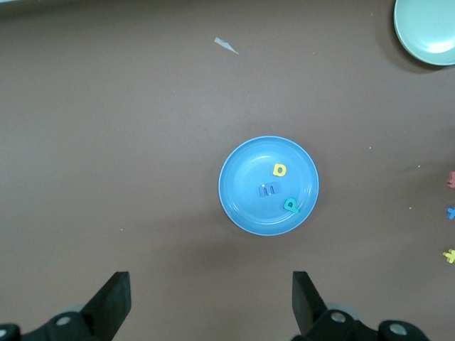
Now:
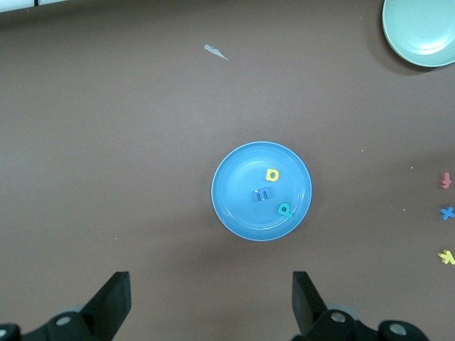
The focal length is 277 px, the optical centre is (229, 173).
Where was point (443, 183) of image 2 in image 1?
[450, 182]
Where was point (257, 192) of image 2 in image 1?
[263, 186]
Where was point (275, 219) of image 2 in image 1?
[281, 214]
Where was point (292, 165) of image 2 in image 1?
[300, 161]
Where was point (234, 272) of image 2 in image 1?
[238, 266]
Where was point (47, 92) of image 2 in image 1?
[57, 82]
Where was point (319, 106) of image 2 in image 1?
[328, 103]
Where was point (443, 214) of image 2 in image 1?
[449, 214]
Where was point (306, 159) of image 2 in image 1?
[313, 155]
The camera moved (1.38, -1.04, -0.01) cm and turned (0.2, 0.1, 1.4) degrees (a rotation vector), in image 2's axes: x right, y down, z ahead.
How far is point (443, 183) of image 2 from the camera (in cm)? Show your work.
In image 1: (450, 182)
Lens distortion: small
Corrected for the turn = (450, 182) rotated by (-0.2, -0.1, -1.4) degrees = (449, 178)
Parallax in x = 449 - 443 = 6 px, too small to triangulate
Depth ~ 56.8 cm
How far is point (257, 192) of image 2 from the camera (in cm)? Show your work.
In image 1: (263, 186)
Lens distortion: small
Corrected for the turn = (263, 186) rotated by (-0.2, -0.1, -1.4) degrees = (263, 186)
Parallax in x = 263 - 257 = 6 px, too small to triangulate
Depth ~ 55.5 cm
